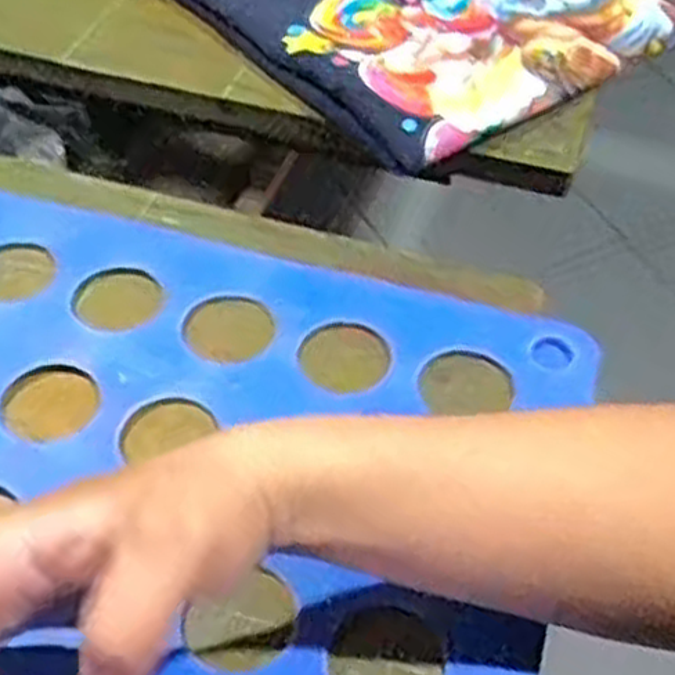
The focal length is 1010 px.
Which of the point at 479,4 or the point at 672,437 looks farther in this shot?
the point at 479,4

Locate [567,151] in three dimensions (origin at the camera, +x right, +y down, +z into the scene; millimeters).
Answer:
(122, -99, 533)

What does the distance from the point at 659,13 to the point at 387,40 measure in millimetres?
166

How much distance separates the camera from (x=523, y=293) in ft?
1.560

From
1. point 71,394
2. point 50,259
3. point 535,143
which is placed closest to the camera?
point 71,394

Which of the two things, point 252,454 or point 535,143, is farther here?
point 535,143

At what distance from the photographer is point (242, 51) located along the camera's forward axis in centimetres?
58.0

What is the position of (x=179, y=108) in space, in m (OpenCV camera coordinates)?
(-0.092, -0.133, 0.585)

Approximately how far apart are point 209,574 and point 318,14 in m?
0.423

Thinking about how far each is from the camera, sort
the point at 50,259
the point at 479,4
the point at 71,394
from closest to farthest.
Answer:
1. the point at 71,394
2. the point at 50,259
3. the point at 479,4

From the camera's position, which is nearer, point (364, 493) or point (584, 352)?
point (364, 493)

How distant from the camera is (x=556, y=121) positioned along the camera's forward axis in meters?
0.545

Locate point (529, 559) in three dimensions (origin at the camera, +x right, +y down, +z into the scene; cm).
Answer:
(5.7, 6.7, 30.6)

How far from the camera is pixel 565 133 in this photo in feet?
1.774

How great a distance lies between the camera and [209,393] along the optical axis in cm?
43.0

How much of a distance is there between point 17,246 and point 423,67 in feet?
0.792

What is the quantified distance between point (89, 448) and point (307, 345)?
4.09 inches

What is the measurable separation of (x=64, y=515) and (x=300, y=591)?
124mm

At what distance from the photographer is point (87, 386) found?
0.423m

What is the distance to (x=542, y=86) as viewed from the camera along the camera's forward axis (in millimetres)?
546

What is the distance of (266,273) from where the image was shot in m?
0.474

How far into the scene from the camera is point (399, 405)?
42.6 centimetres

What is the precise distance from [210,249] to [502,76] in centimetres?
19.1
